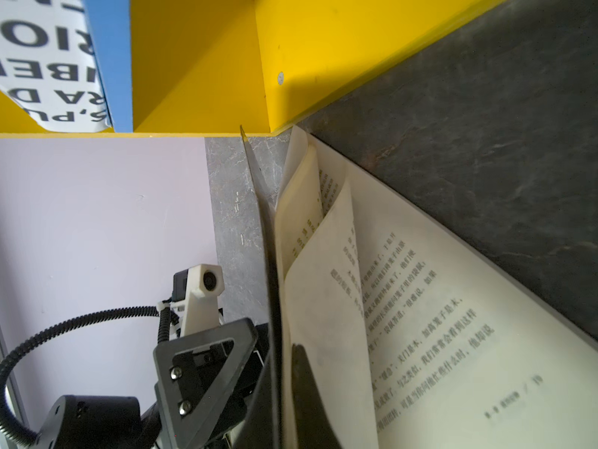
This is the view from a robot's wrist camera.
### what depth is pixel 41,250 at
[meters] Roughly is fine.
0.42

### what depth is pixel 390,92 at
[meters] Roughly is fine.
0.15

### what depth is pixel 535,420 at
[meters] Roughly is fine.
0.11

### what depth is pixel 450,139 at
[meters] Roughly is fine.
0.13

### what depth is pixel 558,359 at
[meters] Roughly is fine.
0.11

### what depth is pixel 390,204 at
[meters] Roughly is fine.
0.16

